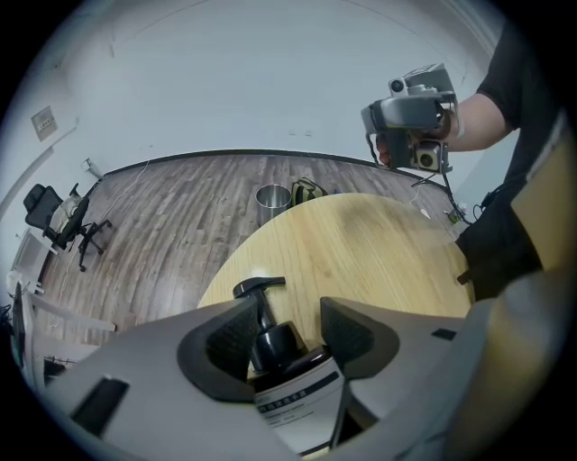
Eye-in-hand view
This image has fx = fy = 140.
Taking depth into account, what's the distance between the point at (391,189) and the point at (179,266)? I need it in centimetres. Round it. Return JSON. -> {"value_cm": 265}
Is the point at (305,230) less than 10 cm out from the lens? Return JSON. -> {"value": false}
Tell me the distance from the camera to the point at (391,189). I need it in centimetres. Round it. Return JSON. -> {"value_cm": 171}
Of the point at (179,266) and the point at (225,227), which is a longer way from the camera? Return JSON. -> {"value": "point at (225,227)"}
